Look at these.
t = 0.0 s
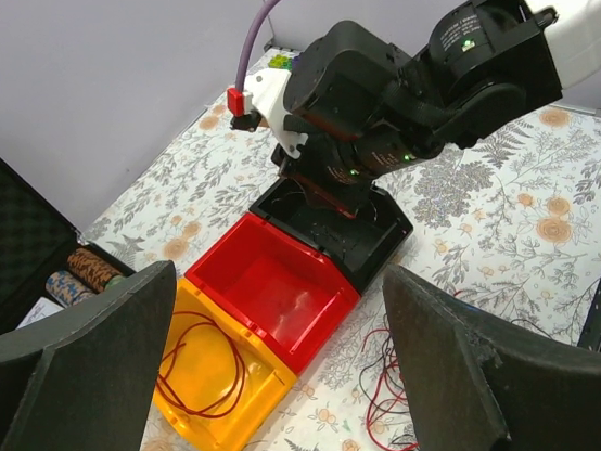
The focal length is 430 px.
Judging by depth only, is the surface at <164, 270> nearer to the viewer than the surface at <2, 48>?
yes
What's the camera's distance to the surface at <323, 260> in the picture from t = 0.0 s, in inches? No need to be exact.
20
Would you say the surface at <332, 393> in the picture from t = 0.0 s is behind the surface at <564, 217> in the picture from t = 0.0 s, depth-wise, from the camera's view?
no
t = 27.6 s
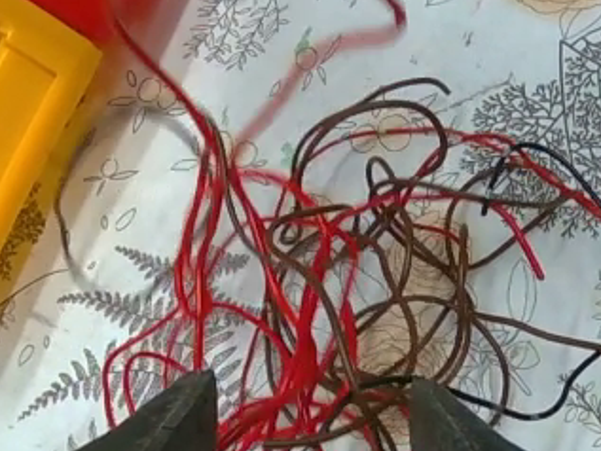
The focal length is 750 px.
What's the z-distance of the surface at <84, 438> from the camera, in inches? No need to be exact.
10
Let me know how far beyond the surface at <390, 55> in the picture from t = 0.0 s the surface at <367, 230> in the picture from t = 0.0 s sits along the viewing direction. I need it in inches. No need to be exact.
12
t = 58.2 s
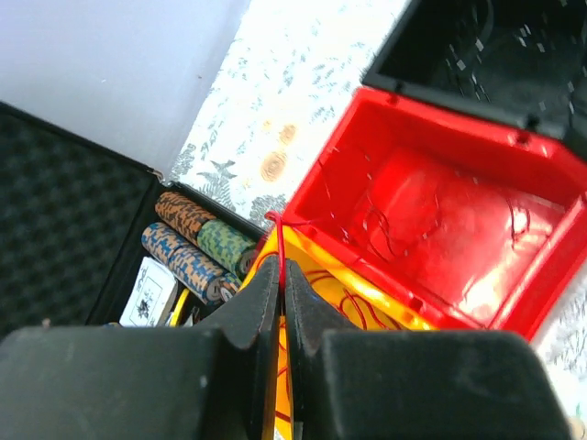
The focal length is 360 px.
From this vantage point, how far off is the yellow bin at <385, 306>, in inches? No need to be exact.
9
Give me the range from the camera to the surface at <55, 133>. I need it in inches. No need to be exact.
15
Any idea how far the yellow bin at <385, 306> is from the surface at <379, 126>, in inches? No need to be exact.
6
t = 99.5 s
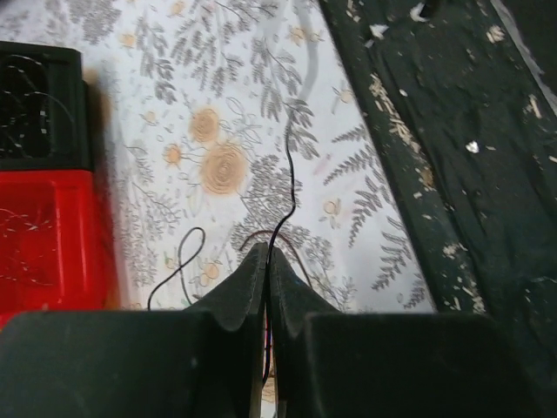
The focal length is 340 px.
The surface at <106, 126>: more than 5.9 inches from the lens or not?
yes
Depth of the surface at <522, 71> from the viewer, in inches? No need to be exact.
7
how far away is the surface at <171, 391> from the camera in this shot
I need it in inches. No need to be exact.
1
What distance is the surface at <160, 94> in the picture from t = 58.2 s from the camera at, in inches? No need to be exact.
19
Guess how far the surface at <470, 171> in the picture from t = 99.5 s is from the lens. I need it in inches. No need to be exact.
7
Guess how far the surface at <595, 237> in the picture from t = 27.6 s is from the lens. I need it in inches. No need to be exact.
9
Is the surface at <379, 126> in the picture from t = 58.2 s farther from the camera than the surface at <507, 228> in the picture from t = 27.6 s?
yes
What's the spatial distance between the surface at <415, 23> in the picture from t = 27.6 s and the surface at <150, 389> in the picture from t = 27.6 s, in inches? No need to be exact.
6
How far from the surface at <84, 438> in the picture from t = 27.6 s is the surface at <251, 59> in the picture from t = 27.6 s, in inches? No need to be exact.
6
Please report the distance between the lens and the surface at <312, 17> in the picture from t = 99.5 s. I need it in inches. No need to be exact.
9
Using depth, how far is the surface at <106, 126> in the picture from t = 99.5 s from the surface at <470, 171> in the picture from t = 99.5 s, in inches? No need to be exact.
12
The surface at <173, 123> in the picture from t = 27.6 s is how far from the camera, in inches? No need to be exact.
11
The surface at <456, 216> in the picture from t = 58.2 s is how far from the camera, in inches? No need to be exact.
11
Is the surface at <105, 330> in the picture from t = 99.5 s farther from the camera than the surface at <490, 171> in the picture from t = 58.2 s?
no
